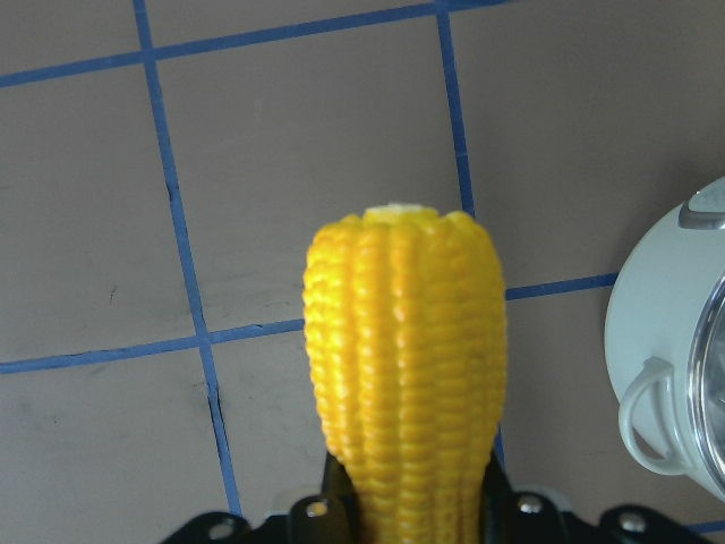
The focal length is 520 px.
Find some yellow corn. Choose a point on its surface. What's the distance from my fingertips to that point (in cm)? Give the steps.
Where the fingertips would meet: at (406, 462), depth ~ 16.0 cm
Yellow corn: at (403, 295), depth ~ 11.4 cm
Forward = object depth - fingertip depth = 11.4 - 16.0 = -4.6 cm
Right of the fingertips ~ -0.4 cm
Down from the fingertips ~ -5.3 cm
Distance = sqrt(forward**2 + right**2 + down**2) = sqrt((-4.6)**2 + (-0.4)**2 + (-5.3)**2) = 7.0 cm
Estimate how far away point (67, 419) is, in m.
0.463
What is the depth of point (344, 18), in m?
0.419
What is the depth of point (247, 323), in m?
0.450
